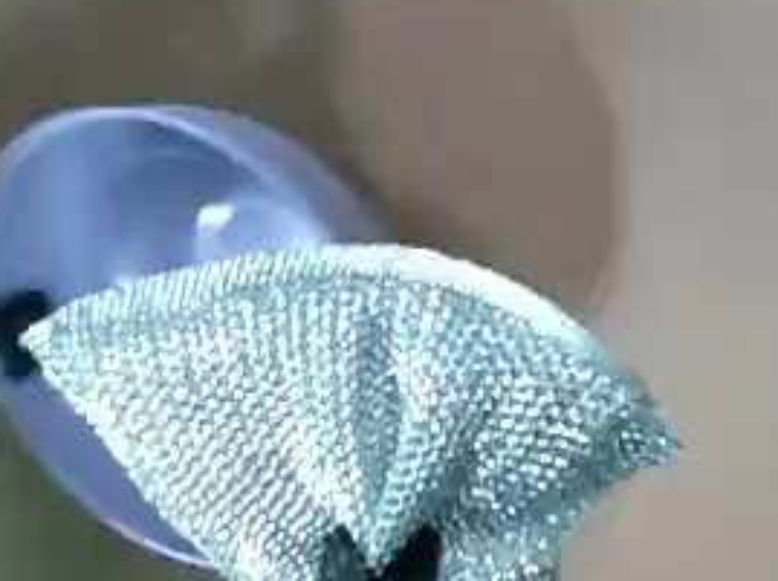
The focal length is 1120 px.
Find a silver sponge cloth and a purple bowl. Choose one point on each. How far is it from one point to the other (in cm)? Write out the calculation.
Silver sponge cloth: at (377, 391), depth ≈ 14.4 cm
Purple bowl: at (102, 198), depth ≈ 34.6 cm
Gap across the image ≈ 10.1 cm
Depth gap = 34.6 - 14.4 = 20.2 cm
Straight-line distance = √(gap across the image² + depth gap²) = √(10.1² + 20.2²) = 22.6 cm
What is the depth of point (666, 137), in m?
0.300
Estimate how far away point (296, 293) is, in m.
0.148
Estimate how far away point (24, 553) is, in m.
0.479
